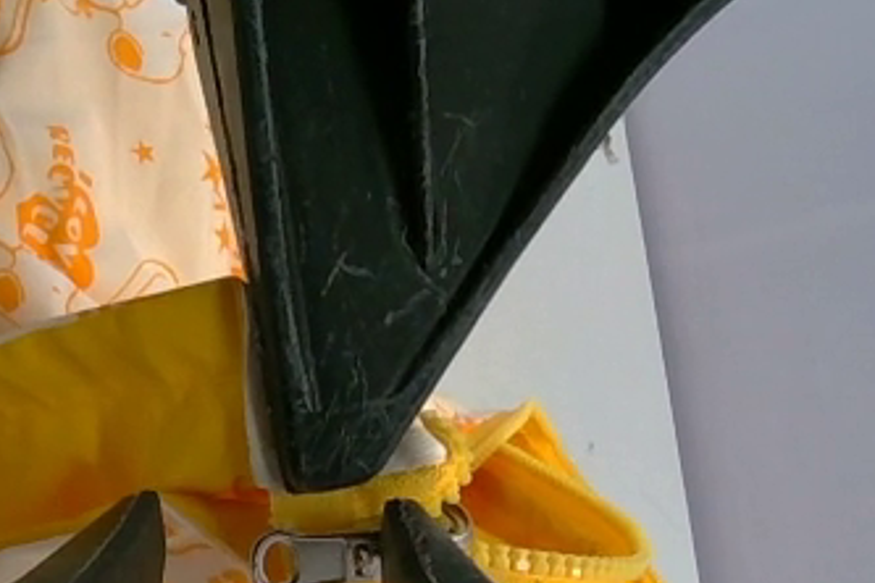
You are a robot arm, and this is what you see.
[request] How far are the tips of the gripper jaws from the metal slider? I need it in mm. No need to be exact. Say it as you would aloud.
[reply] Fourteen millimetres.
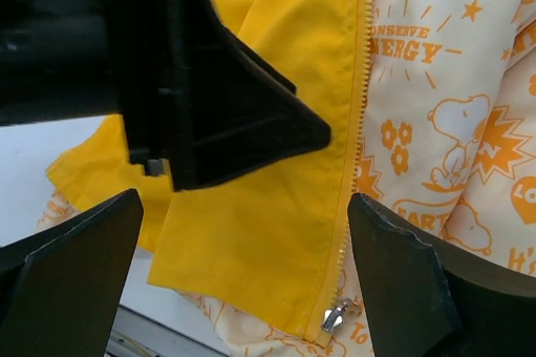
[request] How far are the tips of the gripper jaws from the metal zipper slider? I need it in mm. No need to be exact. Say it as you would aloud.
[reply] One hundred thirty-seven millimetres.
